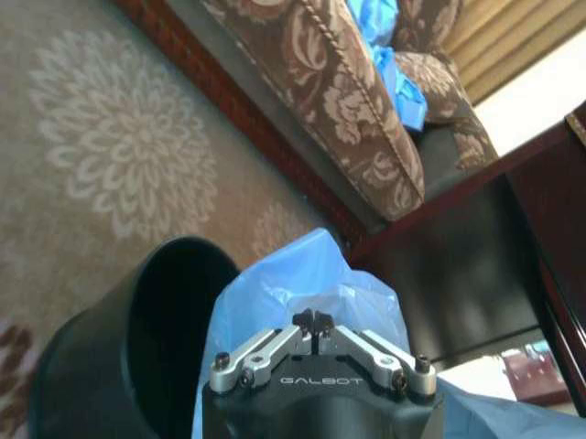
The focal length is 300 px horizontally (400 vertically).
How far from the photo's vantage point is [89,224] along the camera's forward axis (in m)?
0.566

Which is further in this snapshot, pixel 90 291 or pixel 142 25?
pixel 142 25

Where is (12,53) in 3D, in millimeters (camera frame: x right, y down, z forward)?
(-529, -238, 552)

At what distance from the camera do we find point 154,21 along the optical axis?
708 mm

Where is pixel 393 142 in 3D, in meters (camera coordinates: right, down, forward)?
(0.321, -0.204, 0.988)

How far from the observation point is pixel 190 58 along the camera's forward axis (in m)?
0.772

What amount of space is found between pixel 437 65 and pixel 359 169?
69.7cm

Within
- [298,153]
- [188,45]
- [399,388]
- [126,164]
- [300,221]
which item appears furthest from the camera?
[300,221]

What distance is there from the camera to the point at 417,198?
1174mm

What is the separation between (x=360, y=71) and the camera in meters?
0.824

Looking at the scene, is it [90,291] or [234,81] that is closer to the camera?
[90,291]

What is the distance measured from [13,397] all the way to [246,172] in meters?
0.725

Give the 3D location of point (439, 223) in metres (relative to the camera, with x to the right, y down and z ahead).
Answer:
(0.337, 0.000, 0.697)

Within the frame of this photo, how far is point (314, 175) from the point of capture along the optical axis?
111.5 centimetres

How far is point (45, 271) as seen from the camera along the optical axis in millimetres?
489

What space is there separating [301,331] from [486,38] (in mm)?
3303

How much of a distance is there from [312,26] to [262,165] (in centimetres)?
48.4

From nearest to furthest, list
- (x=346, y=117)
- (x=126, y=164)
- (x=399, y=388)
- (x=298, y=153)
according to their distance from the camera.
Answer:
1. (x=399, y=388)
2. (x=126, y=164)
3. (x=346, y=117)
4. (x=298, y=153)

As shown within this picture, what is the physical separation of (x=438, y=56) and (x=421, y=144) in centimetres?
50.3

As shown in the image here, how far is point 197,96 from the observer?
3.080 ft

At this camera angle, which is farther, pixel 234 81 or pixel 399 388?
pixel 234 81

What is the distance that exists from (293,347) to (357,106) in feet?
2.555

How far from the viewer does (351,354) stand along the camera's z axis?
0.496ft
